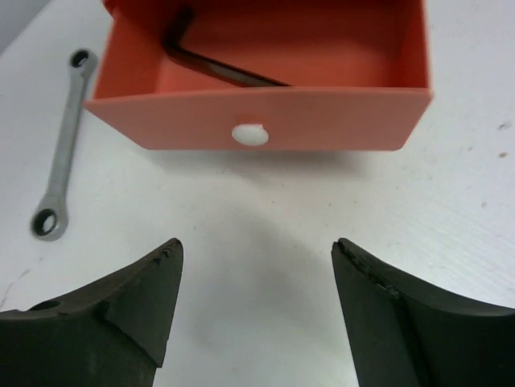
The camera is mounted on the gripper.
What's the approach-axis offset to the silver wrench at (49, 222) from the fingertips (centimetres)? 11.4 centimetres
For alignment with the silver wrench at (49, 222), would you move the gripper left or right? Left
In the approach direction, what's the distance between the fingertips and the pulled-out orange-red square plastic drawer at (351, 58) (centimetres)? 13.8 centimetres
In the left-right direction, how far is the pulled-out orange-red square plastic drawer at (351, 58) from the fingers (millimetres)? 67 millimetres right
